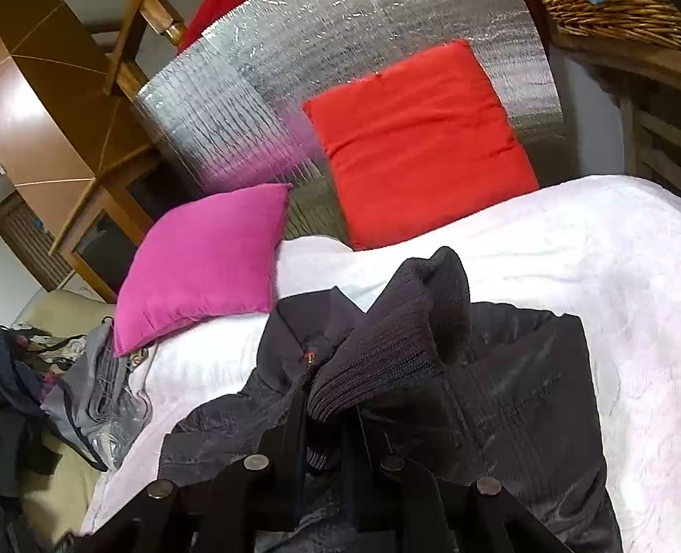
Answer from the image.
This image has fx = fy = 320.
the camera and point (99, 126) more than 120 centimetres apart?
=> No.
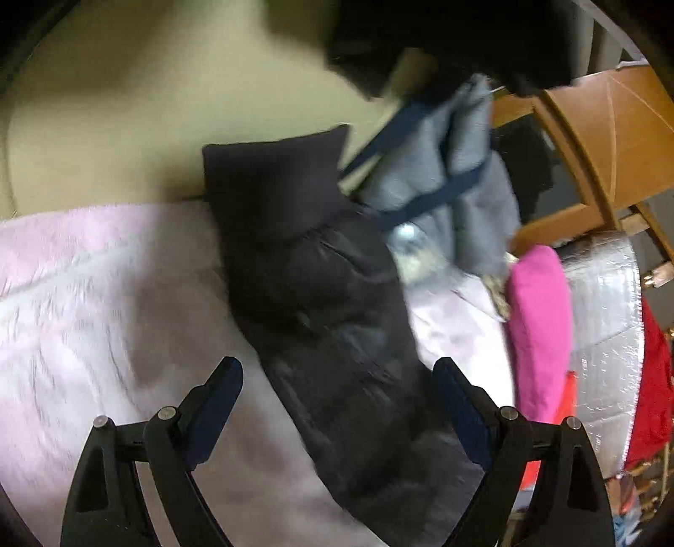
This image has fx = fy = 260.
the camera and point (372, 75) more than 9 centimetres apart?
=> Yes.
